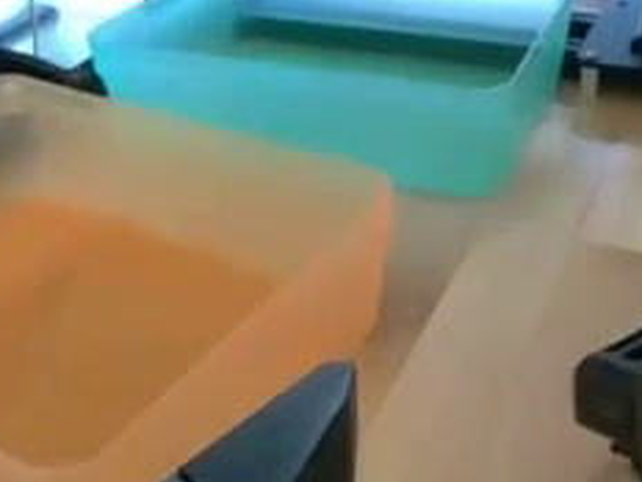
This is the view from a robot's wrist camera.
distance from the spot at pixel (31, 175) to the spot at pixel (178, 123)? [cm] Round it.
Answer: About 12cm
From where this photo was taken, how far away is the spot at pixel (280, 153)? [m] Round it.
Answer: About 0.40m
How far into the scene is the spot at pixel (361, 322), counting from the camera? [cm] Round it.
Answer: About 39cm
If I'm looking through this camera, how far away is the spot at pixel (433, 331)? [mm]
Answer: About 398mm
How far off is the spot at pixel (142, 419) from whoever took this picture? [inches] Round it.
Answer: About 11in
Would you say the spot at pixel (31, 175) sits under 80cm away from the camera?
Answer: Yes
